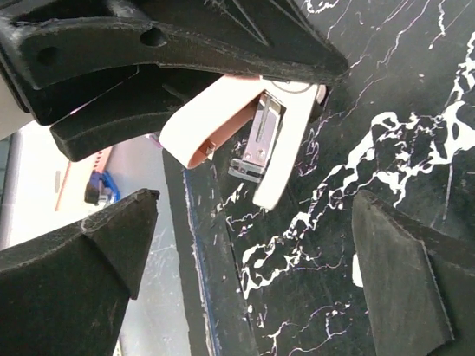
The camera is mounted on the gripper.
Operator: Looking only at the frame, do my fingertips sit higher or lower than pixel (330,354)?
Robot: Higher
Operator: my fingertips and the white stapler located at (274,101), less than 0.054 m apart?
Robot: Yes
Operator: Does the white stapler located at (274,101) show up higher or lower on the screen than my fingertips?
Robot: Higher
